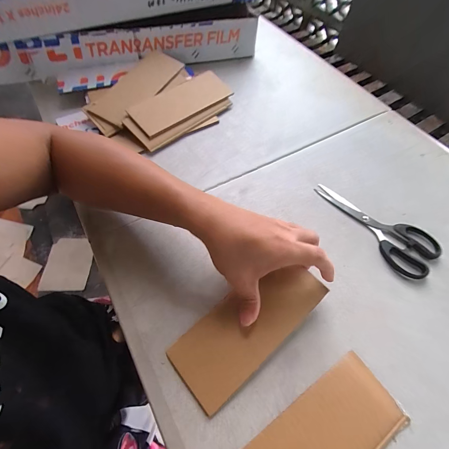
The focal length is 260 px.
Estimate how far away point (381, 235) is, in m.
0.370
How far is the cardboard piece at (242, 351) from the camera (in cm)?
28.5
